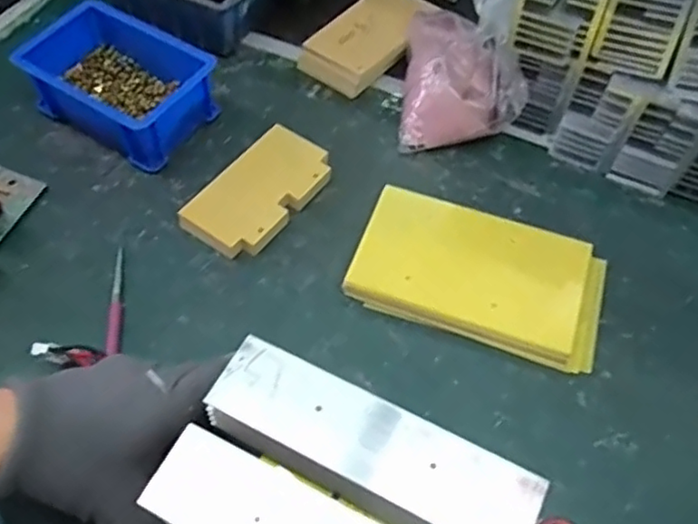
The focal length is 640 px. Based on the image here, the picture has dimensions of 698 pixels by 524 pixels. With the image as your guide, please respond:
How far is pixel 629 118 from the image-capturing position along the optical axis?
0.498 m

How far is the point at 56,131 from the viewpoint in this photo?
55.6 cm

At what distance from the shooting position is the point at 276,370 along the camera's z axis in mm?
333

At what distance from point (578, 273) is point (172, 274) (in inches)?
11.79

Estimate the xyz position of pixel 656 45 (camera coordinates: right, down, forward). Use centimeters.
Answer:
(21.1, -14.8, 46.4)

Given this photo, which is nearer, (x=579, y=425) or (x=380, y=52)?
(x=579, y=425)

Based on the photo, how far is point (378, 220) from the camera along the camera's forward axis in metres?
0.493

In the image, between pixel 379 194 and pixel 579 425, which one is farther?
pixel 379 194

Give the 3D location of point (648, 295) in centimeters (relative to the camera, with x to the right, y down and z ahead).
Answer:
(21.8, 2.5, 47.9)

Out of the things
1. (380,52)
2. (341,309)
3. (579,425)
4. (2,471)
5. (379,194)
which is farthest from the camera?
(380,52)

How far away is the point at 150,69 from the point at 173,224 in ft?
0.552

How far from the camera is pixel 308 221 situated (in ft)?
1.647

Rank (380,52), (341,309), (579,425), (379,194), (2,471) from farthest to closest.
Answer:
1. (380,52)
2. (379,194)
3. (341,309)
4. (579,425)
5. (2,471)

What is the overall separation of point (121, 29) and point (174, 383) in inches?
14.30

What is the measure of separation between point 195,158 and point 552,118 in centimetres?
29.8

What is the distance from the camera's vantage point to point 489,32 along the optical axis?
0.547 m

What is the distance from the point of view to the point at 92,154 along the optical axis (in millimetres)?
535

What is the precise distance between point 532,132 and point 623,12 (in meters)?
0.127

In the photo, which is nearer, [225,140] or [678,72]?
[678,72]

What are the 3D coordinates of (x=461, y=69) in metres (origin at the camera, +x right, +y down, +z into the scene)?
(0.095, -0.162, 0.561)

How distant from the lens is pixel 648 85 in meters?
0.486

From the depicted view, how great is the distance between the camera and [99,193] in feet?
1.696

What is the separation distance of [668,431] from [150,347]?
0.349 m
